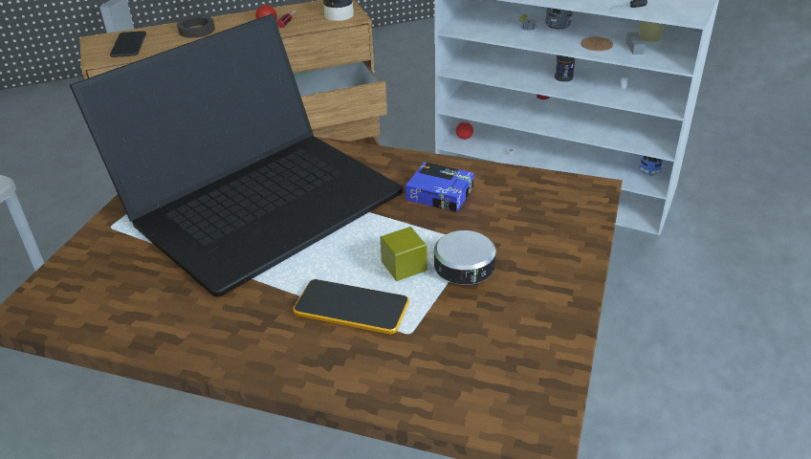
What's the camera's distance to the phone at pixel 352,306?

about 1.006 meters

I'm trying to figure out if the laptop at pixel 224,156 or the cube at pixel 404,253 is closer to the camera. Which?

the cube

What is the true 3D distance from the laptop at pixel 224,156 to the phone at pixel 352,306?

about 0.398 meters

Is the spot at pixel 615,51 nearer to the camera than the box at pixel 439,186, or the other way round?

the box at pixel 439,186

